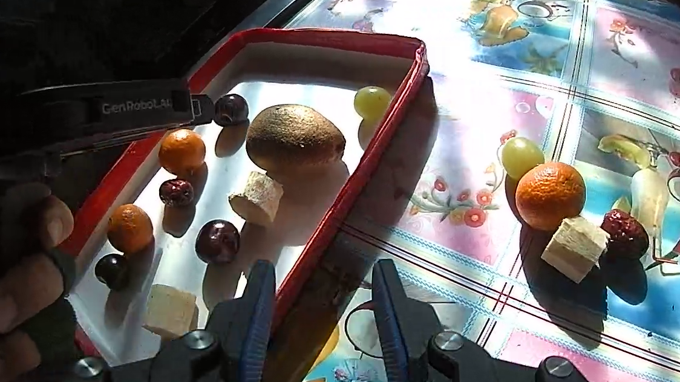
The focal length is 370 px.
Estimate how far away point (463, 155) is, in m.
0.213
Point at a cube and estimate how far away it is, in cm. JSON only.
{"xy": [575, 247], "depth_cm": 13.2}
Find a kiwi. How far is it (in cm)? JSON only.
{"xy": [296, 143], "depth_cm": 21.4}
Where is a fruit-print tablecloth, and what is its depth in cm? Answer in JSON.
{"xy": [628, 52], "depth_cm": 20.6}
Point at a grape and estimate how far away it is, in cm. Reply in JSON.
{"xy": [521, 153], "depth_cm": 17.9}
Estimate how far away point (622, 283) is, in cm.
13.3
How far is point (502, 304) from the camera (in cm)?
15.5
